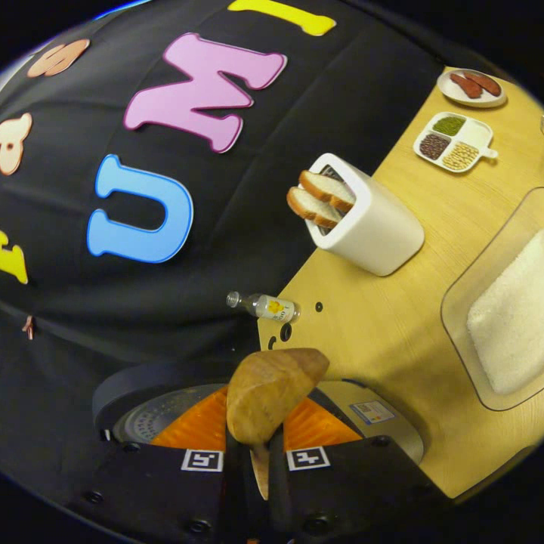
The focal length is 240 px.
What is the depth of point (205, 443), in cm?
7.1
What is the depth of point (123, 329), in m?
0.773
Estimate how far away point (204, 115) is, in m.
0.431
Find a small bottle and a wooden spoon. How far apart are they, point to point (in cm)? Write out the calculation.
Small bottle: pixel (267, 307), depth ≈ 58.7 cm
Wooden spoon: pixel (258, 386), depth ≈ 8.2 cm
Difference across the image ≈ 5.3 cm
Depth difference = 58.7 - 8.2 = 50.5 cm
Distance = sqrt(difference across the image^2 + depth difference^2) = sqrt(5.3^2 + 50.5^2) = 50.8 cm
